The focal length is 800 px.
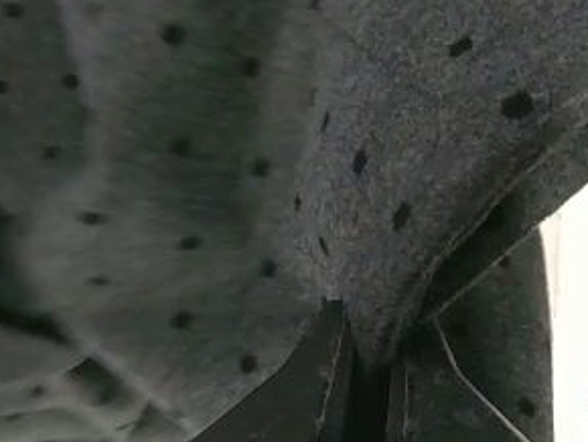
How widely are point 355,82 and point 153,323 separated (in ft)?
0.244

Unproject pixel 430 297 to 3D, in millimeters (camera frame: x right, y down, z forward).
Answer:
(22, 12, 126)

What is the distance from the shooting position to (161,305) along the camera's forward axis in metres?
0.184

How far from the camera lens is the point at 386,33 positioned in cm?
14.0

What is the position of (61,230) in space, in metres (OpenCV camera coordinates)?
(-0.052, 0.002, 0.191)

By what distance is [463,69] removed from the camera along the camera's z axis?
127 millimetres

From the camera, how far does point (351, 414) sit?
0.107 metres

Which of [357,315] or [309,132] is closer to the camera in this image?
[357,315]

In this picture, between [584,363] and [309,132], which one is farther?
[584,363]

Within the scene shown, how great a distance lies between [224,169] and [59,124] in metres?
0.044

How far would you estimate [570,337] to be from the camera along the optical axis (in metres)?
0.244

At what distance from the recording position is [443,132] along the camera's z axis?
0.127 meters

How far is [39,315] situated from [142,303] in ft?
0.070

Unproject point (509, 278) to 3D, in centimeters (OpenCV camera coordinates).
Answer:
(3.9, 1.1, 14.0)

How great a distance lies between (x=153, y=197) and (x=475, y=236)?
0.285 feet

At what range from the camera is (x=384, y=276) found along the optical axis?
12.6 cm

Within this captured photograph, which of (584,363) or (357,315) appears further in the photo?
(584,363)

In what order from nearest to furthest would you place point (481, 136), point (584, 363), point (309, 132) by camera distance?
1. point (481, 136)
2. point (309, 132)
3. point (584, 363)

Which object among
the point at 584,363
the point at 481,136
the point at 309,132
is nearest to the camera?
the point at 481,136

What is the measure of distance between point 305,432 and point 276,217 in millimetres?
94

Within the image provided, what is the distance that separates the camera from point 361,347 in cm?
12.3

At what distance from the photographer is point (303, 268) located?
0.546 ft
